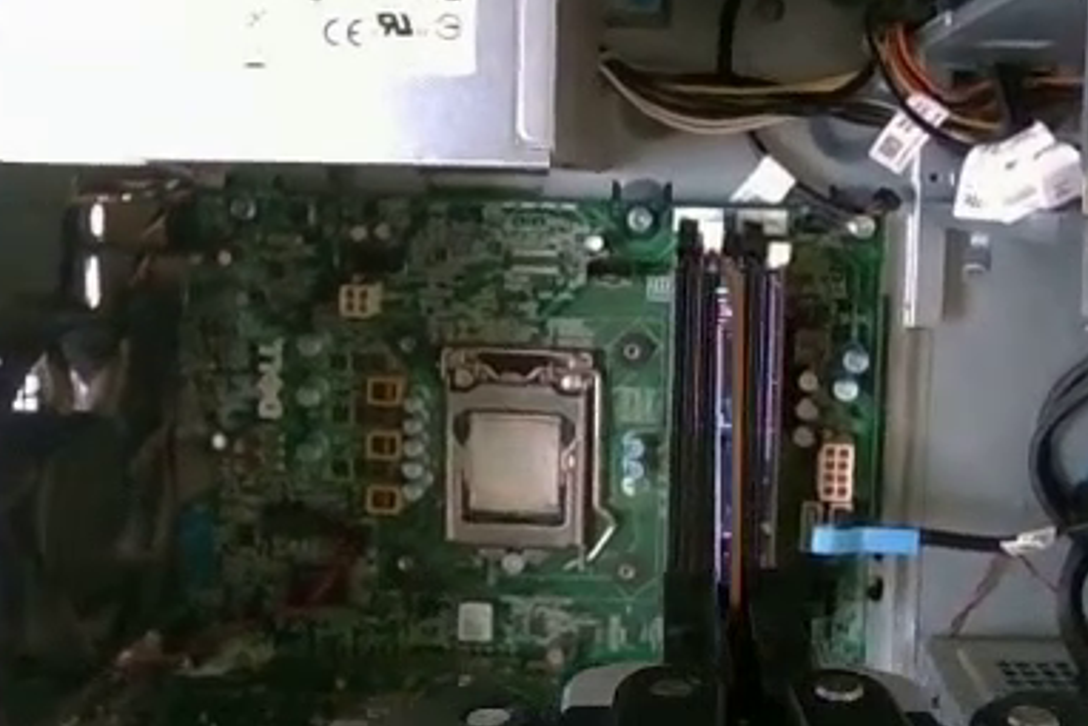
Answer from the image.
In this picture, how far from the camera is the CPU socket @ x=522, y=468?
373 millimetres.

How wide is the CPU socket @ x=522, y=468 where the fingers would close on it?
49 millimetres.

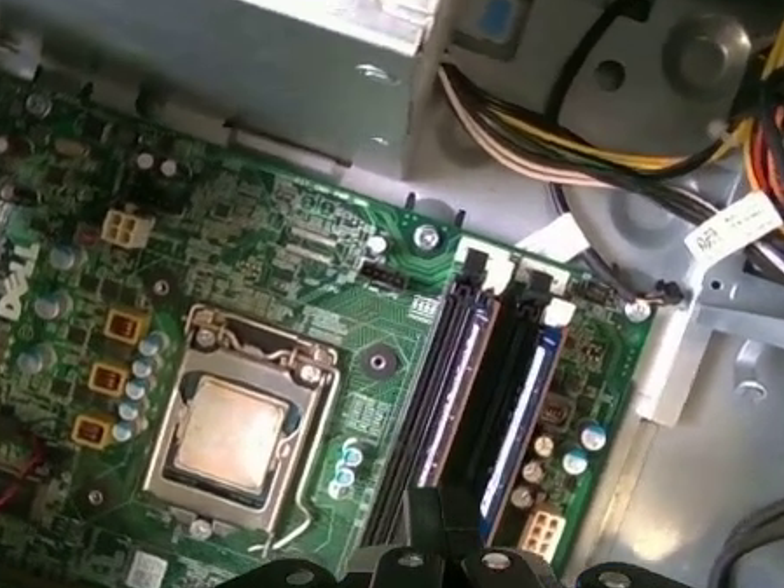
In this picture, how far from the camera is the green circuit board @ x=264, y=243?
224 millimetres.

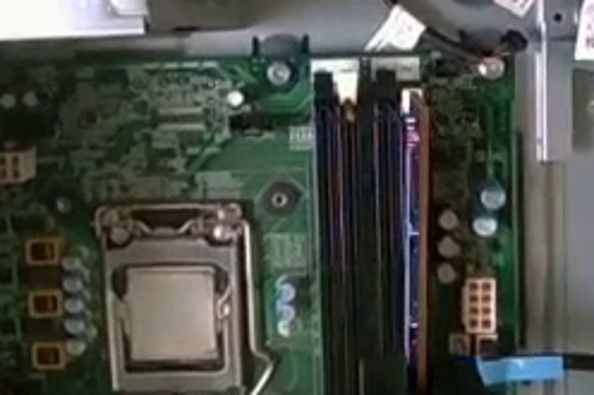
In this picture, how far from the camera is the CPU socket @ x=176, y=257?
326 millimetres.

